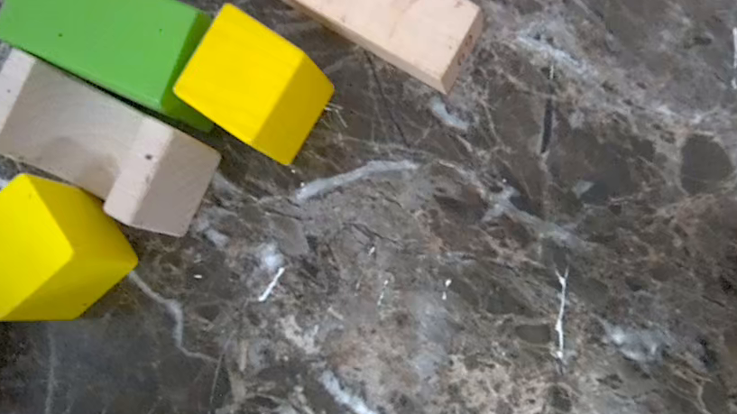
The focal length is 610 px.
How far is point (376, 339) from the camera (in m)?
0.19
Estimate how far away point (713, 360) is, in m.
0.18
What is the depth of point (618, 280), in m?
0.19
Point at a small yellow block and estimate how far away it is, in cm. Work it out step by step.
Position in the image: (253, 81)
Edges: (227, 130), (285, 39)
Size in pixels = sqrt((285 - 227)^2 + (130 - 39)^2) = 108 px
True size: about 3.0 cm
Depth = focal length * true size / size in pixels = 610 * 3.0 / 108 = 16.9 cm
